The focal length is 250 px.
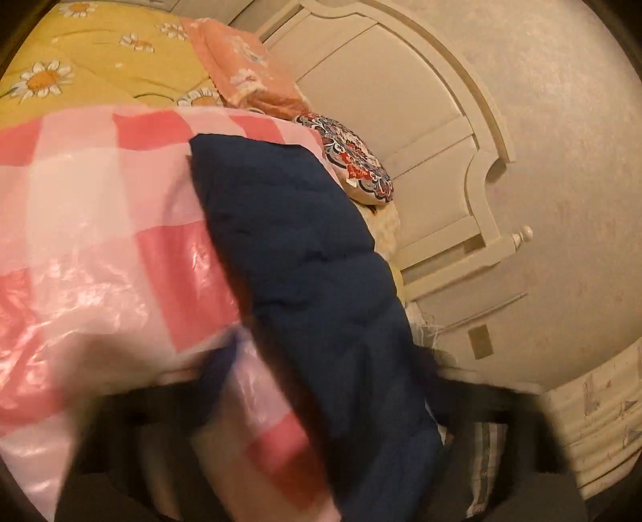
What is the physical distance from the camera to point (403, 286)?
94.7 centimetres

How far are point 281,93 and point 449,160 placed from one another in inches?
25.41

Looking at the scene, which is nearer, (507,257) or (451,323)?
(507,257)

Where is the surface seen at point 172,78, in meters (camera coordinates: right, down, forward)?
(-0.384, -0.483, 0.419)

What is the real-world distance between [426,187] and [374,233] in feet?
1.009

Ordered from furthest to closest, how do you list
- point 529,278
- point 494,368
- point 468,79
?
point 494,368
point 529,278
point 468,79

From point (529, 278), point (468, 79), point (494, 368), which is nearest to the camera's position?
point (468, 79)

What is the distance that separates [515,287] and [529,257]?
5.26 inches

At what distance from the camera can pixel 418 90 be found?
697 millimetres

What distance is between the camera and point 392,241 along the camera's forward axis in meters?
0.837

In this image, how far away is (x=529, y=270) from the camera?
71.1cm

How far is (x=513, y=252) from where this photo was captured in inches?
26.99

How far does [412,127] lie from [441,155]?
14.7 cm

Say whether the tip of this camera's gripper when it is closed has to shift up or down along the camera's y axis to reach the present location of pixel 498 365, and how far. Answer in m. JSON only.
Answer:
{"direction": "down", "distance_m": 0.430}

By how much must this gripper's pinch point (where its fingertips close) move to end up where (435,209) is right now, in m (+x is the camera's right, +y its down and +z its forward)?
(0.417, -0.236, 0.682)

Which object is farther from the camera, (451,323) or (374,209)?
(451,323)

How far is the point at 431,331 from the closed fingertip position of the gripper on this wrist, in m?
0.978

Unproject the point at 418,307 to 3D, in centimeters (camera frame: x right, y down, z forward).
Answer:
(41.5, 18.2, 98.6)

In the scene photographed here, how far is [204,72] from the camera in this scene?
1.752ft

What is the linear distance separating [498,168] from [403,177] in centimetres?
38.1

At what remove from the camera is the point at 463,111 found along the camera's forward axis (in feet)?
2.114

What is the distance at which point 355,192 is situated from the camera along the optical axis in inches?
23.79

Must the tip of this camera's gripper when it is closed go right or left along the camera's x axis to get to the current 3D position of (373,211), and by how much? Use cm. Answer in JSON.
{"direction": "right", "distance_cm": 16.4}

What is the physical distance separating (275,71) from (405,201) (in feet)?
2.612

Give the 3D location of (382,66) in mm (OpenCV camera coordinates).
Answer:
(245, -773, 720)

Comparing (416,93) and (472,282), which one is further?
(472,282)

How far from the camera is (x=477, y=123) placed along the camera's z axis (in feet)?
2.072
